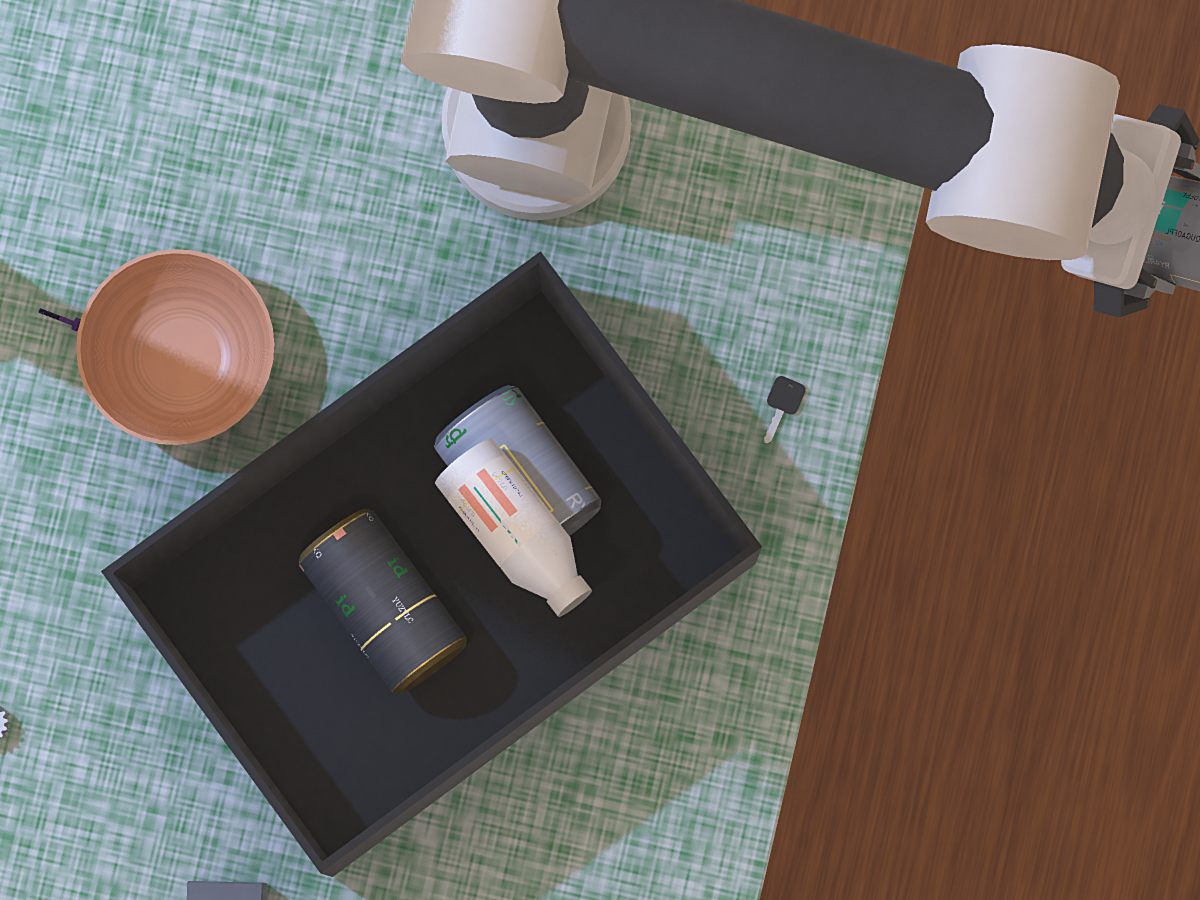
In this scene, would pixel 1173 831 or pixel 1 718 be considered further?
pixel 1173 831

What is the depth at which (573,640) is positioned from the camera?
277.4cm

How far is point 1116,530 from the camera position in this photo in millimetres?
3732

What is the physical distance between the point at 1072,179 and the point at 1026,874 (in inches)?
54.20

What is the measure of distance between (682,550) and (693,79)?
472 millimetres

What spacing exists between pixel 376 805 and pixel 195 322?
37.7 cm

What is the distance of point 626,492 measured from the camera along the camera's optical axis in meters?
2.79

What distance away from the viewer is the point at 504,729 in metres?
2.65

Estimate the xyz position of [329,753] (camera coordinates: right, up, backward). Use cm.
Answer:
(-19.5, -21.9, -276.4)

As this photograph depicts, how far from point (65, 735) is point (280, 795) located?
0.556 ft

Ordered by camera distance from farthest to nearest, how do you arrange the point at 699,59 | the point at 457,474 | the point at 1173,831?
the point at 1173,831, the point at 457,474, the point at 699,59

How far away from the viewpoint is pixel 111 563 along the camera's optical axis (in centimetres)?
266.4

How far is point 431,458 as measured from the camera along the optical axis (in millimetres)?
2792

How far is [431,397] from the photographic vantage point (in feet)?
9.18

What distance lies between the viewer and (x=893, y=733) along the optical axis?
145.93 inches

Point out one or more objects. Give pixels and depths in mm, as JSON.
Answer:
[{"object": "bowl", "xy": [175, 347], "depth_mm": 2802}, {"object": "key", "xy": [783, 401], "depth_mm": 2797}]

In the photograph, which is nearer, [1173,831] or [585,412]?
[585,412]

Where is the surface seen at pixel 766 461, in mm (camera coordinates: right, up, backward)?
(121, -8, -2795)
